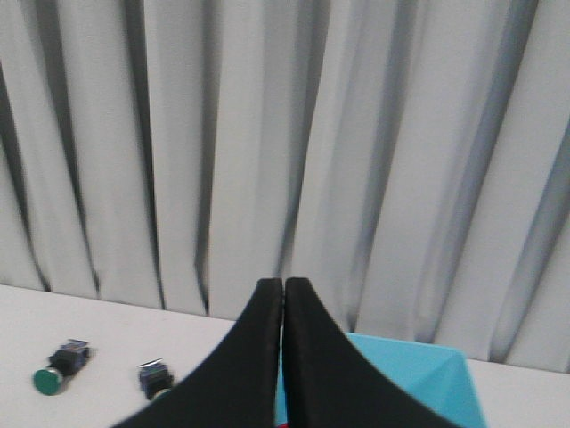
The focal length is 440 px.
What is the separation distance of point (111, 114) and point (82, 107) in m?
0.048

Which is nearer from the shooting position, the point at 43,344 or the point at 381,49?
the point at 381,49

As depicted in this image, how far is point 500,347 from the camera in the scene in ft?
2.266

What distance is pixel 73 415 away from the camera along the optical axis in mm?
557

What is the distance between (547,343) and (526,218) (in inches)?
8.78

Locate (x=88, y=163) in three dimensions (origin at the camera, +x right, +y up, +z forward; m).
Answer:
(-0.289, 0.060, 0.658)

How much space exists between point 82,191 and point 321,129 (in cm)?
39.5

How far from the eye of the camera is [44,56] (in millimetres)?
589

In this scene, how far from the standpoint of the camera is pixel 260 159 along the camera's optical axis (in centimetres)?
58.9

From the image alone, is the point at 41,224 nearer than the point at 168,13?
No

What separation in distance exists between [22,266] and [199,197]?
364 millimetres

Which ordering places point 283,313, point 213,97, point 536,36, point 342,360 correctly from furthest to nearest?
point 213,97, point 536,36, point 283,313, point 342,360

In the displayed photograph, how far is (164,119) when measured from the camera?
0.581 m

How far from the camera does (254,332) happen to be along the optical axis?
0.085 meters

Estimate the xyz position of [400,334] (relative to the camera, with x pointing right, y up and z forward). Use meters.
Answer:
(0.185, -0.205, 0.690)

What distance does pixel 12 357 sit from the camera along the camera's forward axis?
63.4 cm

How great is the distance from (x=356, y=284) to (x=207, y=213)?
0.257 meters

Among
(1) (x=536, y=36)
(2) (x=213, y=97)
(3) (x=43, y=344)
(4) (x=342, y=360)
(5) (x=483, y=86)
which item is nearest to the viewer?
(4) (x=342, y=360)

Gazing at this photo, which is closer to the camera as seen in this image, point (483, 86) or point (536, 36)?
point (536, 36)

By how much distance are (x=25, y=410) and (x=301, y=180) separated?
462 millimetres

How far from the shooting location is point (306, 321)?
8.9cm

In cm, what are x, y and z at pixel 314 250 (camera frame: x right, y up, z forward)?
(4.7, -6.7, 63.6)

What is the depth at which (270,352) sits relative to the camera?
0.078 meters
